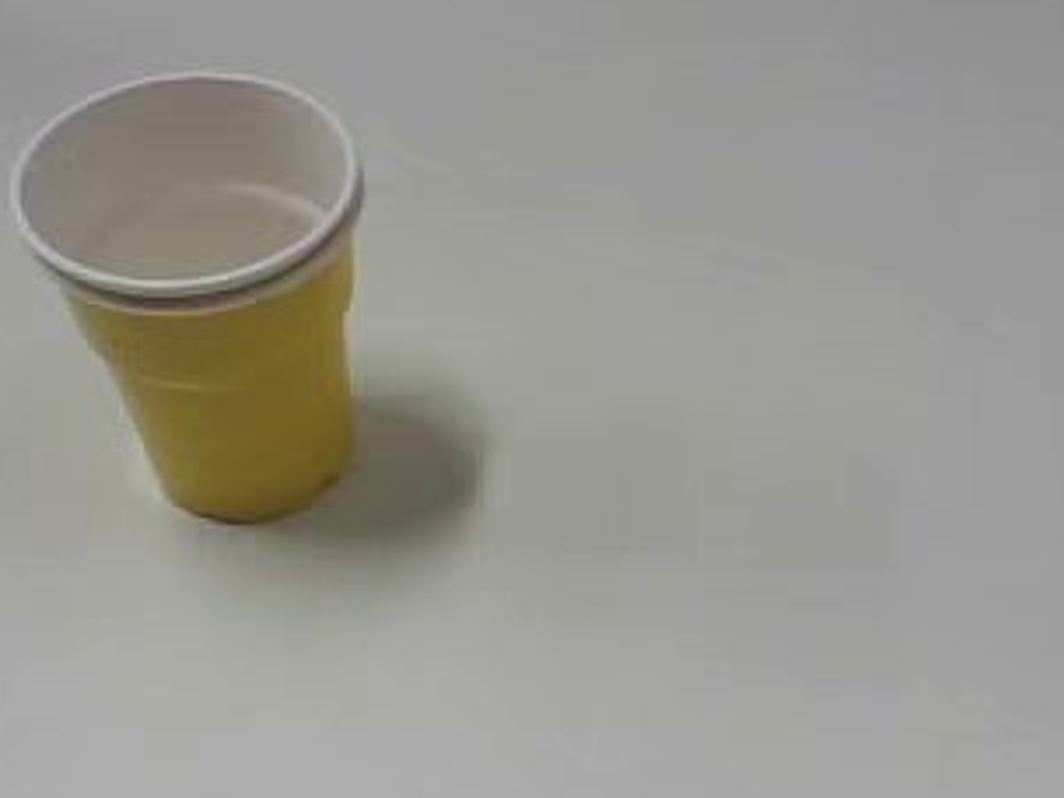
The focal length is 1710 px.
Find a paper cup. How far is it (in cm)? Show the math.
Pixel: (187, 204)
Edges: (129, 85), (342, 467)
Span in the image = sqrt((342 - 129)^2 + (467 - 85)^2) = 437 px
Physical span ≈ 9.7 cm
Depth = focal length * physical span / span in the image = 1710 * 9.7 / 437 = 38.0 cm
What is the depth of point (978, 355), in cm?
45.7
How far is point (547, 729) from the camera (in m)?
0.381
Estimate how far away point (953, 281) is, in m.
0.475
